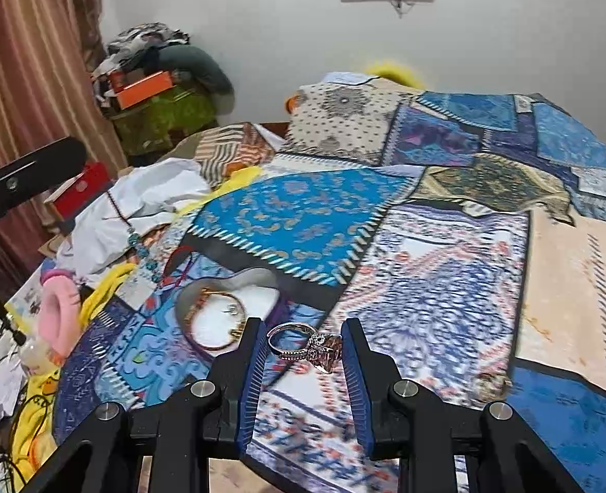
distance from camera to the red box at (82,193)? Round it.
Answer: 98 cm
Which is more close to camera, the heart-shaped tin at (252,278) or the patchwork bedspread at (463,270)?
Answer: The patchwork bedspread
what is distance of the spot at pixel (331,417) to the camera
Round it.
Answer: 17 cm
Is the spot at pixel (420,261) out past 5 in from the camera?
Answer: Yes
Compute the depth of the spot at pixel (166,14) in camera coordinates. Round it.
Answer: 139 cm
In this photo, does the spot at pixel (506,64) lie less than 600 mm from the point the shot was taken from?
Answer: No
